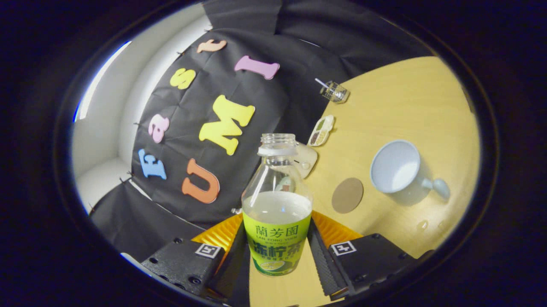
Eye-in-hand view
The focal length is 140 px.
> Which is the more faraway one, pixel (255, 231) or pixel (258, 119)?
pixel (258, 119)
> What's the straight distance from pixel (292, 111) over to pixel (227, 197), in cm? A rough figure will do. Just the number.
76
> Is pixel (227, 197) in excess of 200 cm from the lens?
no
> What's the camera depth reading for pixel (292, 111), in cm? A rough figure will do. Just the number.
75
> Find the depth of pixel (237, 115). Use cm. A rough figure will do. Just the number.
77
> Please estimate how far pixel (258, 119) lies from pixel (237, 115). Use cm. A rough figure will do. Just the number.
13
